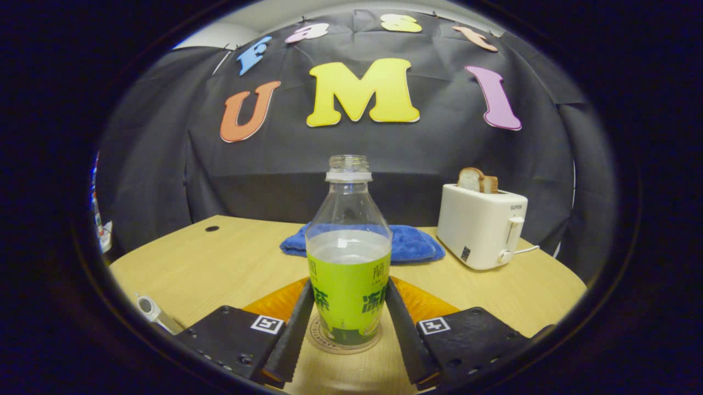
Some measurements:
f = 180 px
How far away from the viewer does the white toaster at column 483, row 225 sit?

9.6 inches.

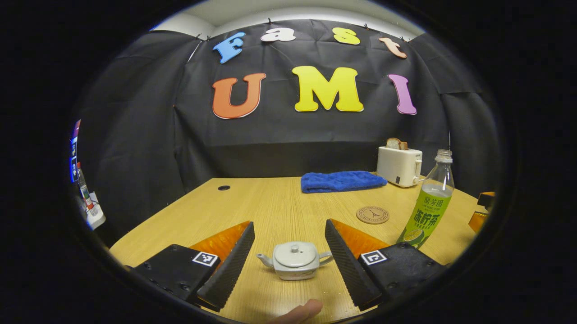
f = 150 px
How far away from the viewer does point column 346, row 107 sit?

22.1 inches.

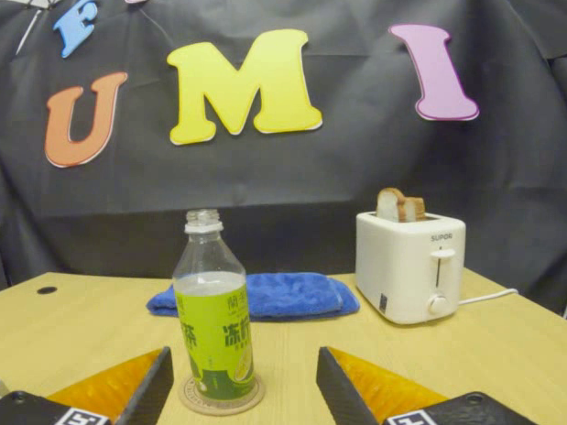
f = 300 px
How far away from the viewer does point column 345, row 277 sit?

24.2 inches.

